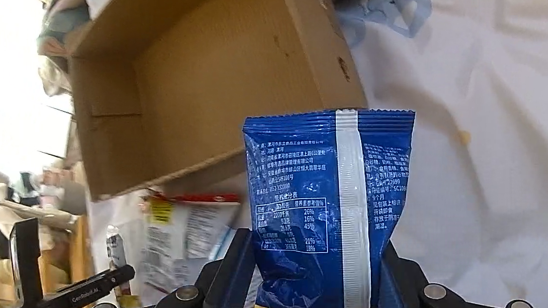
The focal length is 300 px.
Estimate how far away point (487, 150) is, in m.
0.166
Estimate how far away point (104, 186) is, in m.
0.272
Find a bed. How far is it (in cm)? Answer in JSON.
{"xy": [542, 80], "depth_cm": 15.2}
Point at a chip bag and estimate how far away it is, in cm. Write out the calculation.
Position in the image: (323, 226)
Endpoints: (252, 238), (392, 234)
Size in pixels = sqrt((392 - 252)**2 + (238 - 234)**2) = 140 px
True size ~ 5.1 cm
Distance = focal length * true size / size in pixels = 300 * 5.1 / 140 = 10.9 cm
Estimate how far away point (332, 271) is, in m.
0.099
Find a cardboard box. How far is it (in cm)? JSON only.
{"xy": [207, 50], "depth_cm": 28.7}
